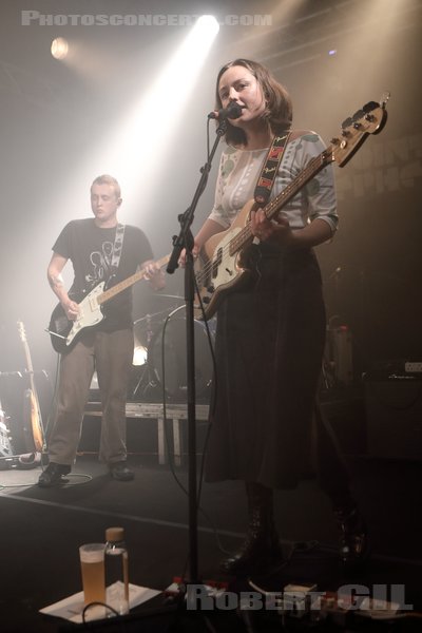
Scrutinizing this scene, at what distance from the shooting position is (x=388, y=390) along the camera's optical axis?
4.79 meters

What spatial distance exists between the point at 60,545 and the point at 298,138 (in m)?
2.08

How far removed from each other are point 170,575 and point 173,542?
0.46m

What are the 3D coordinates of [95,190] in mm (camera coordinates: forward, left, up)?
(4602, 864, 943)

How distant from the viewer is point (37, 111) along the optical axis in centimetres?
700

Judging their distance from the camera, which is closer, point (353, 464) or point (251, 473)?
point (251, 473)

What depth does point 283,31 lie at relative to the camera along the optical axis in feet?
20.4

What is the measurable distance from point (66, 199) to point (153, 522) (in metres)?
4.60

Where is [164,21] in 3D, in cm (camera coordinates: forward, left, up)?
(583, 45, 280)

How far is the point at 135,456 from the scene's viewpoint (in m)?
5.61

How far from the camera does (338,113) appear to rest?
252 inches

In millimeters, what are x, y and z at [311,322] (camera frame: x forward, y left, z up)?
(2316, -379, -22)

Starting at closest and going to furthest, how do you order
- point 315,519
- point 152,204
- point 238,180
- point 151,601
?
1. point 151,601
2. point 238,180
3. point 315,519
4. point 152,204

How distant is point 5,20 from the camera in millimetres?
5703

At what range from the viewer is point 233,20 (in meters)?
5.99

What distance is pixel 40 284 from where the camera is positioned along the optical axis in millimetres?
6746

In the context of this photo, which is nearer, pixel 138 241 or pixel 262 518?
pixel 262 518

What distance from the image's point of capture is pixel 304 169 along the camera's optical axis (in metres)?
2.28

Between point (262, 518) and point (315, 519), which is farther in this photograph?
point (315, 519)

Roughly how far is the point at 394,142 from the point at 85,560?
5310 millimetres

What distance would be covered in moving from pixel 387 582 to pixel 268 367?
881 mm

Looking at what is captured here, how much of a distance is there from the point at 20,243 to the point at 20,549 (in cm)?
460

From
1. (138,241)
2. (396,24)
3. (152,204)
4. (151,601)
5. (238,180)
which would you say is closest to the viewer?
(151,601)
